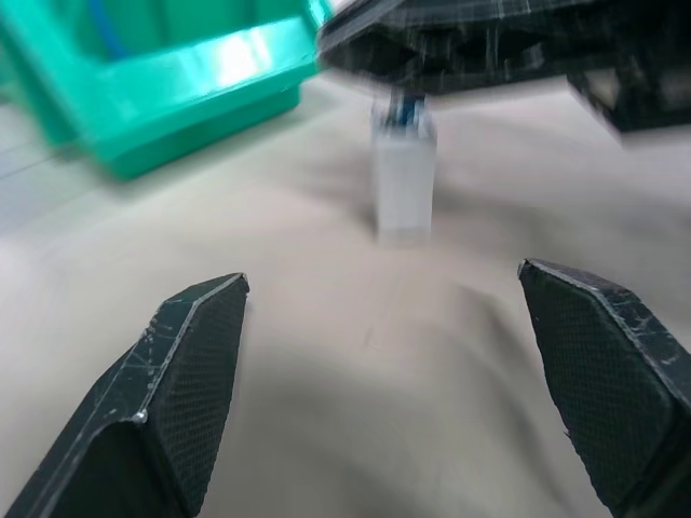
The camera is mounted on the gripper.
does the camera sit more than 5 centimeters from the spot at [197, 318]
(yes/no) yes
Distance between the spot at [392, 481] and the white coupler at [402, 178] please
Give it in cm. About 8.0 centimeters.
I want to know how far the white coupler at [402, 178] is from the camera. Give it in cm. The white coupler at [402, 178] sits about 12.5 centimeters away.
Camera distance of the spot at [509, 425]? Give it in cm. Roughly 9.2 centimeters from the viewpoint.
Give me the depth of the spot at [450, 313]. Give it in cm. About 11.4 centimeters.
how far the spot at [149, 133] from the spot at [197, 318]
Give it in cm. About 10.5 centimeters, straight-line.
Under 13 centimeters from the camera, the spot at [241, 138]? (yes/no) no
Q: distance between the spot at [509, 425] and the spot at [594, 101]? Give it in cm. Around 8.4 centimeters, point to point.
